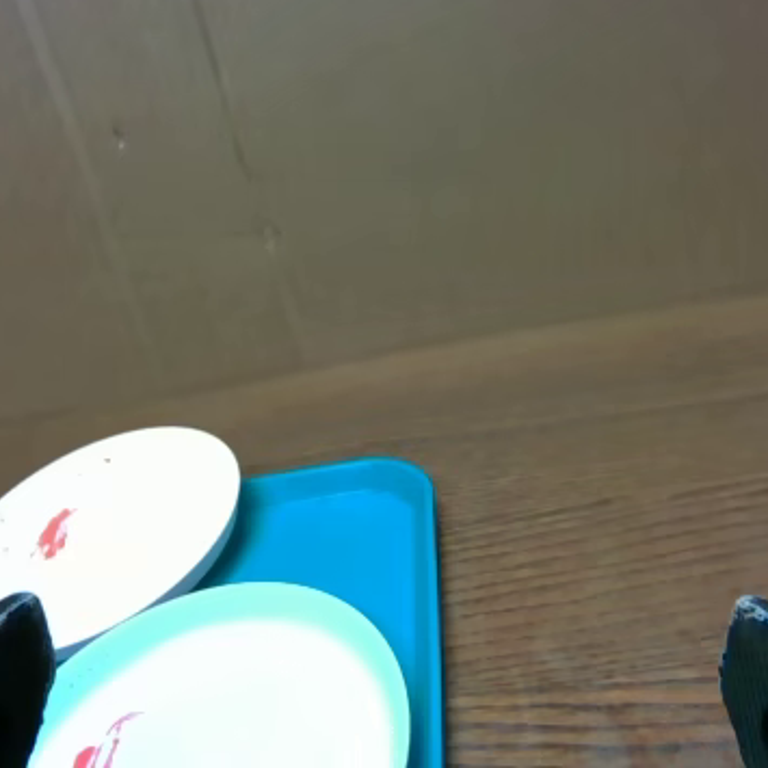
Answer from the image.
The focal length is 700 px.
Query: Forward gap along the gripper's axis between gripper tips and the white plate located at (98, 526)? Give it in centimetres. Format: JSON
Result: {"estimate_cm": 30}
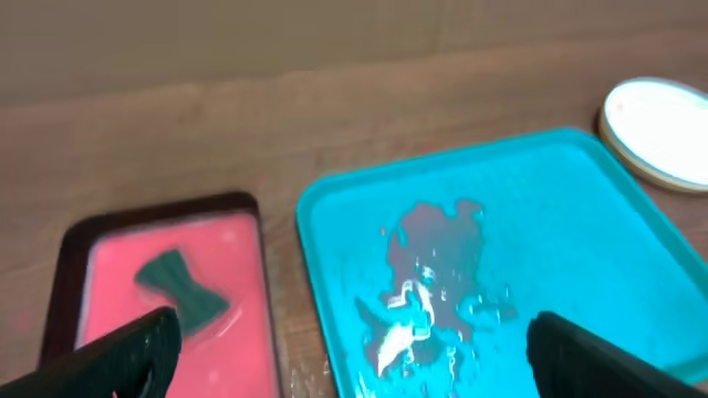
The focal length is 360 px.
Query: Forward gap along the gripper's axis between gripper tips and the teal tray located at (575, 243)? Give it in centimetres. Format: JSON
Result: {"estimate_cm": 27}
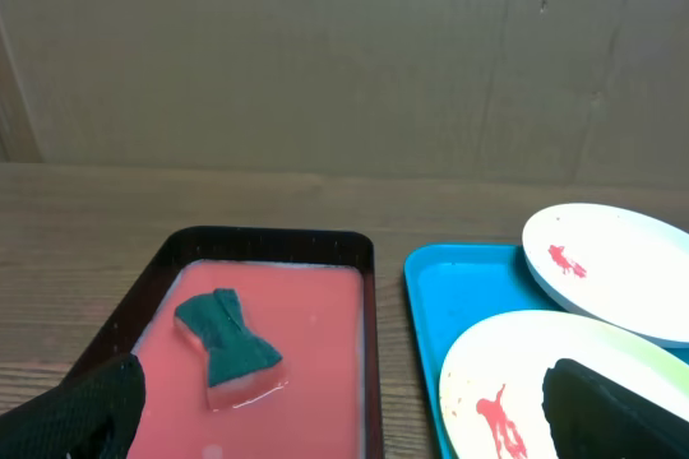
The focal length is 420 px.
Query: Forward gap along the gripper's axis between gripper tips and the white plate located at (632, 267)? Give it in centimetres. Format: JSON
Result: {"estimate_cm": 27}
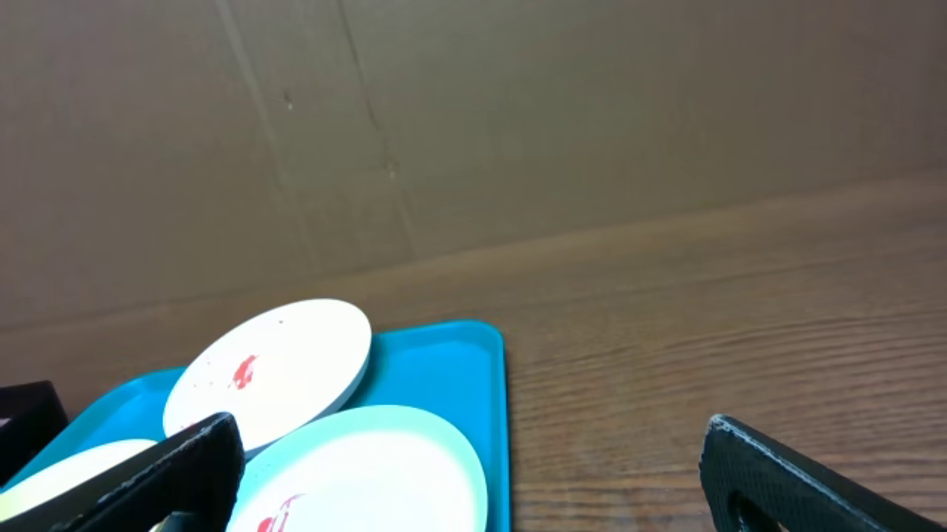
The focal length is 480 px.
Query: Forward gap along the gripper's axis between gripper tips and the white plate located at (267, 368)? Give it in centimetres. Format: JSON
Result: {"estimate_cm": 30}
